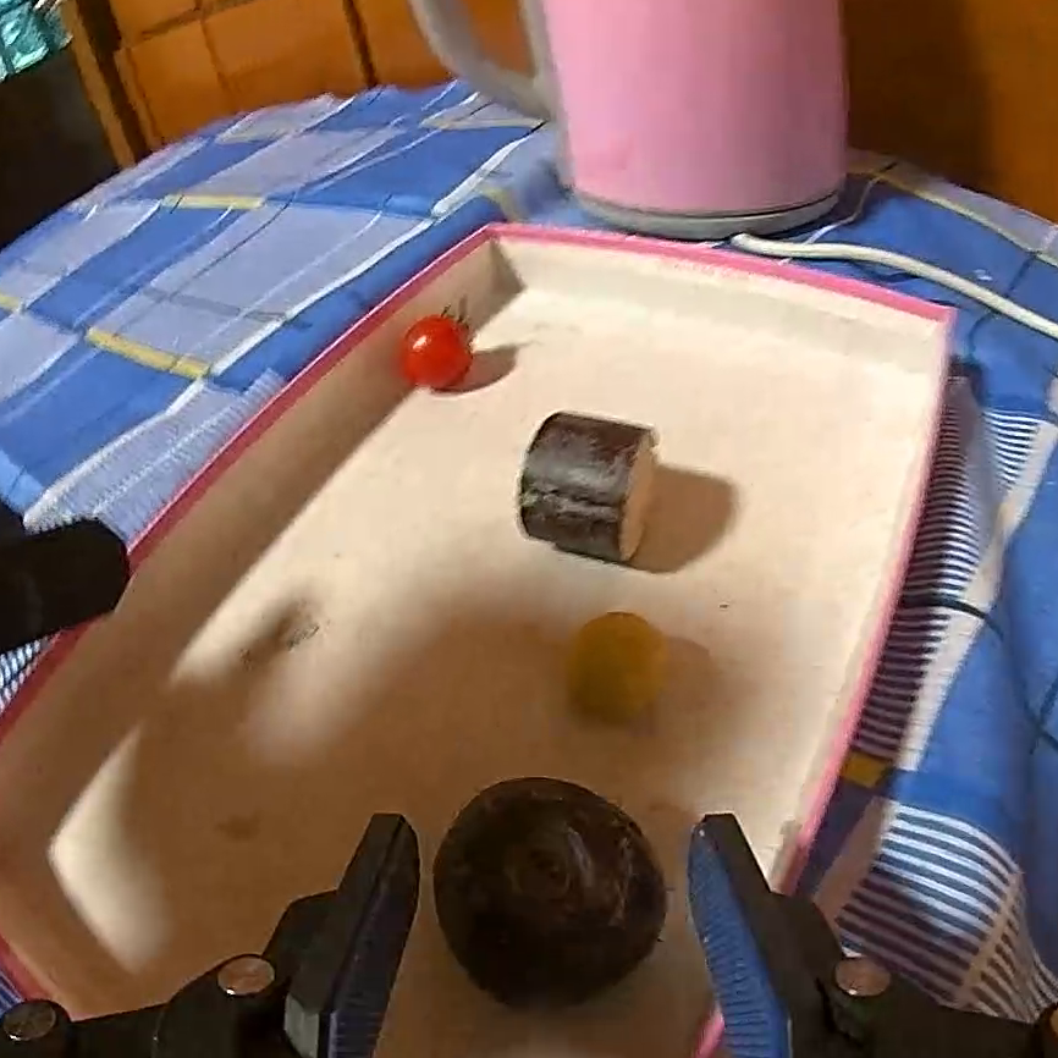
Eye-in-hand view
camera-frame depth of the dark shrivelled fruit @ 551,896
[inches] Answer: Approximately 4.9in.
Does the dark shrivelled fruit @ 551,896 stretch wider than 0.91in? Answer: Yes.
